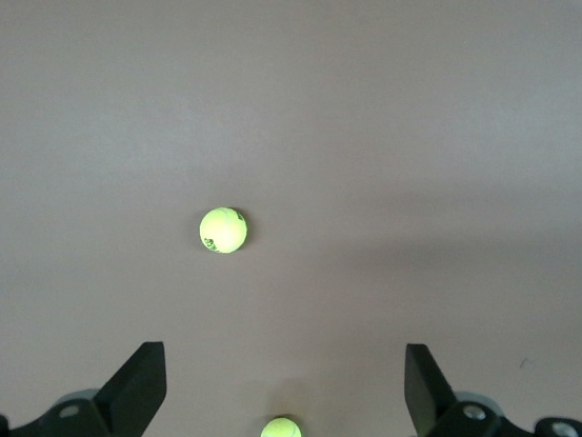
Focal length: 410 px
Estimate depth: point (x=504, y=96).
24.3 in

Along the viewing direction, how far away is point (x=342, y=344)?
26.6 in

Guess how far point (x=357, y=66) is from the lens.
24.3 in

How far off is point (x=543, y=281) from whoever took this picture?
25.8 in

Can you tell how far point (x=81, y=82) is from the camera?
24.8 in

